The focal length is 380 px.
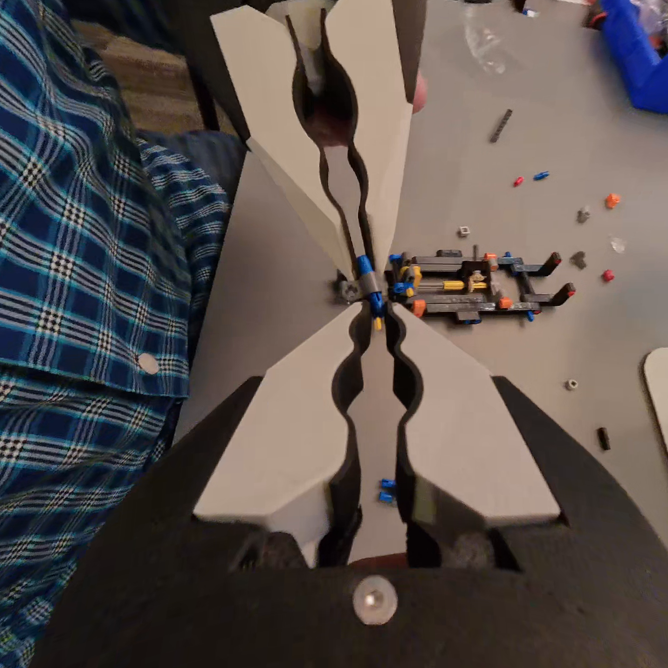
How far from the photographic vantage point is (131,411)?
183mm

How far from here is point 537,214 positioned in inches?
13.82

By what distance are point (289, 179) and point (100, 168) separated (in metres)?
0.086

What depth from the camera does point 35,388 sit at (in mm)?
137

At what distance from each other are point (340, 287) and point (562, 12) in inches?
25.82

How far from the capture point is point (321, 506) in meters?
0.068

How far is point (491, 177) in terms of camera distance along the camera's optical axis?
0.370m

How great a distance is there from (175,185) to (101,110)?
0.151m

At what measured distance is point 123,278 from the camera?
182 millimetres

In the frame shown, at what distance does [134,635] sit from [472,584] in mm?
43

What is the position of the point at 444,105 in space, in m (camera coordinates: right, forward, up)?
(0.128, 0.416, 0.259)

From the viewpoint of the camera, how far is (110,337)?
16.1 cm

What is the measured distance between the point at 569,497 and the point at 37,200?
0.172m

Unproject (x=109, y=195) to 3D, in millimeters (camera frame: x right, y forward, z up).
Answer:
(-94, 177, 60)

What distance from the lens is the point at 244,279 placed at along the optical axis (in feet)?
0.998

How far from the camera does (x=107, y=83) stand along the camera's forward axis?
200mm

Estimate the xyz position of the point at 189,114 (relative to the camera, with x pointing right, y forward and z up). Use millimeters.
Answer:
(-498, 1430, 781)

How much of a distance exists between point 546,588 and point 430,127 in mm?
442
